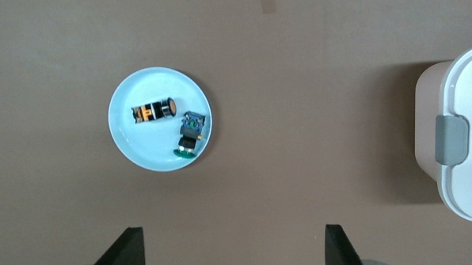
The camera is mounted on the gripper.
Horizontally, the light blue plate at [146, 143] is offset from the gripper to the left.
For the fingertips to be even with the light blue plate, the arm must advance 15.7 inches.
